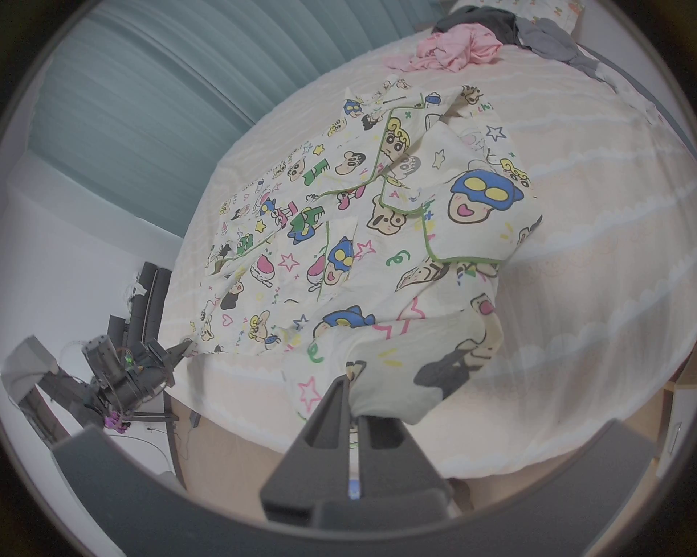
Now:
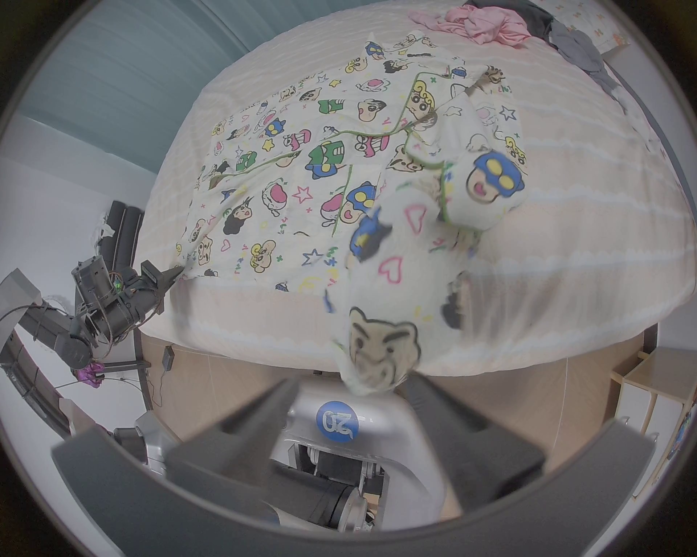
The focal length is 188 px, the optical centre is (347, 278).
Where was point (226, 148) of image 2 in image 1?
[229, 229]
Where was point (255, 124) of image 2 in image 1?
[254, 203]
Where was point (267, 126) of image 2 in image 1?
[261, 206]
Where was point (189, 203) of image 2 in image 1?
[202, 281]
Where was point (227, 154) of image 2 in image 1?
[230, 236]
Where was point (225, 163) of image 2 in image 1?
[228, 246]
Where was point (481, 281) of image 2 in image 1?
[493, 383]
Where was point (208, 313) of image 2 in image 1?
[216, 394]
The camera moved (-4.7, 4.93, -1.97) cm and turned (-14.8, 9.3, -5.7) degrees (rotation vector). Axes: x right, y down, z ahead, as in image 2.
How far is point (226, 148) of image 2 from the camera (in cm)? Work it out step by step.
Match in image 1: (229, 229)
Lens distortion: too large to triangulate
Depth ≈ 31.3 cm
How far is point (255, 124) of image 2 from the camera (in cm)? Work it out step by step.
Match in image 1: (254, 203)
Lens distortion: too large to triangulate
Depth ≈ 29.8 cm
